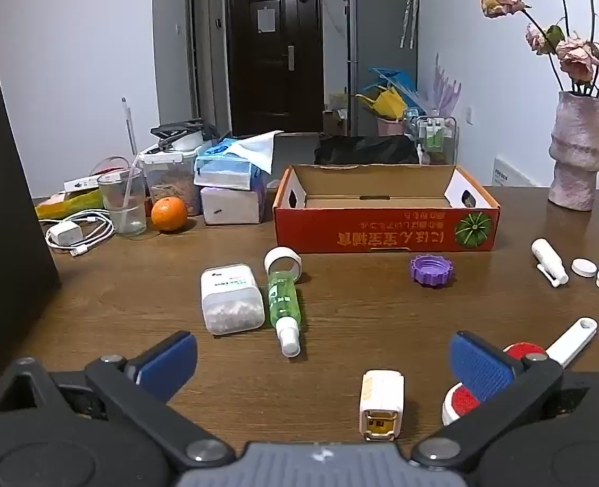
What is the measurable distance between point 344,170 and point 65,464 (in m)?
0.75

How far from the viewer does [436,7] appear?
228.7 centimetres

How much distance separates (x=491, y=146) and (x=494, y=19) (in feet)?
2.06

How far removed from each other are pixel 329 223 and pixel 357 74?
285.5cm

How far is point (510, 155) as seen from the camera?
1521 mm

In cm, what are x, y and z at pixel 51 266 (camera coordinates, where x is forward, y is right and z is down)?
(53.8, -39.0, 3.7)

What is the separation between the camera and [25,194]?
48.1 cm

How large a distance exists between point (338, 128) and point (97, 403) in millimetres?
4652

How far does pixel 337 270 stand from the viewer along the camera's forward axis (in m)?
0.54

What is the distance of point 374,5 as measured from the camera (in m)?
2.77

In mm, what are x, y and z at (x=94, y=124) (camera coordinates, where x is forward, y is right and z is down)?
(2761, -1640, -929)

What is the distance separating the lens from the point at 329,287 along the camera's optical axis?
1.669ft

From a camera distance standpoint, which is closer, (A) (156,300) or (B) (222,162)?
(A) (156,300)

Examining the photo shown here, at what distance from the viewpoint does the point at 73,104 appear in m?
2.68

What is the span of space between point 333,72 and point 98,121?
3021mm

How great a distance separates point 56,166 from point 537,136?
134.37 inches

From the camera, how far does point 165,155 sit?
2.240 ft

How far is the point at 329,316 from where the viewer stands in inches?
17.85

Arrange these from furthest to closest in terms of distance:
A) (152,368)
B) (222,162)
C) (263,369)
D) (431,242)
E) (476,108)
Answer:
(476,108)
(222,162)
(431,242)
(263,369)
(152,368)

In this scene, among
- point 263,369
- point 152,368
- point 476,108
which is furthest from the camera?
point 476,108

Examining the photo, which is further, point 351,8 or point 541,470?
point 351,8

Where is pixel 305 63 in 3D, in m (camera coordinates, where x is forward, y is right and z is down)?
(4.618, 0.047, -2.247)

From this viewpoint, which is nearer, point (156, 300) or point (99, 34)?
point (156, 300)
